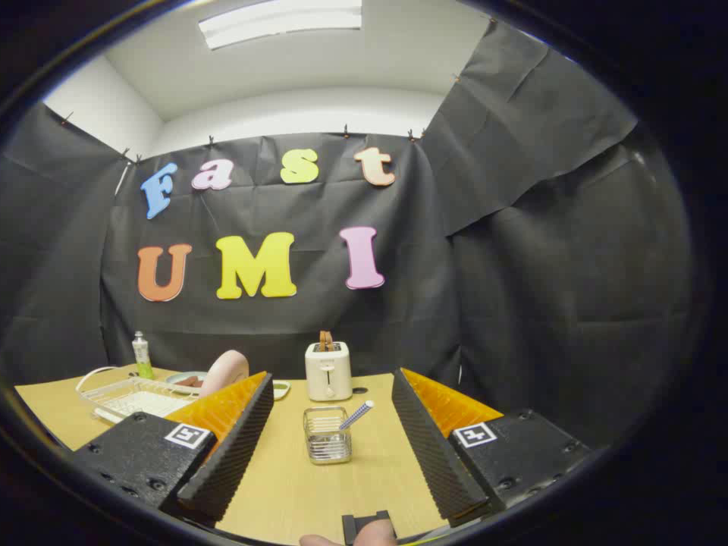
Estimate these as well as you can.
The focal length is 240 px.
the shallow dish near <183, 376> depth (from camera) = 621 millimeters
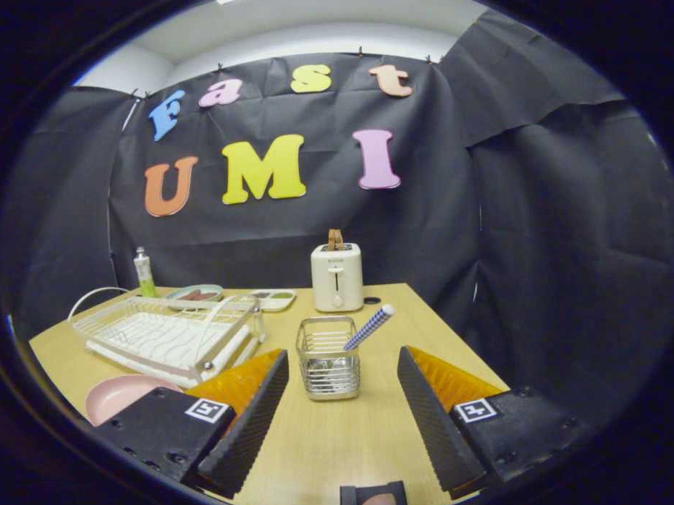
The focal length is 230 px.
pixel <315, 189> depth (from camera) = 861 millimeters
